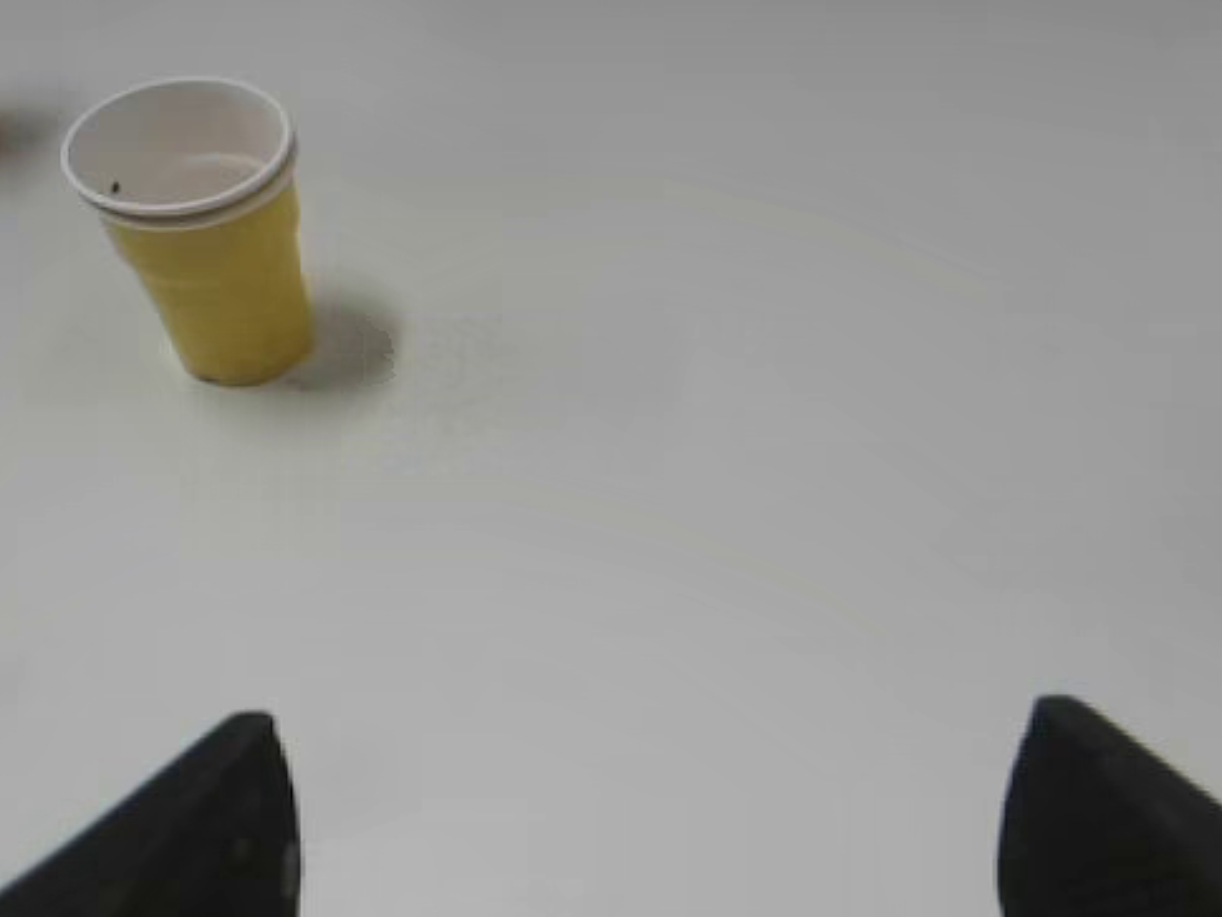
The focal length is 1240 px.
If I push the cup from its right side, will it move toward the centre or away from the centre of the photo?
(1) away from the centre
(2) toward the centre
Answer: (1)
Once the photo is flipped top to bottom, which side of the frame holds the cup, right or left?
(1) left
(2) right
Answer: (1)
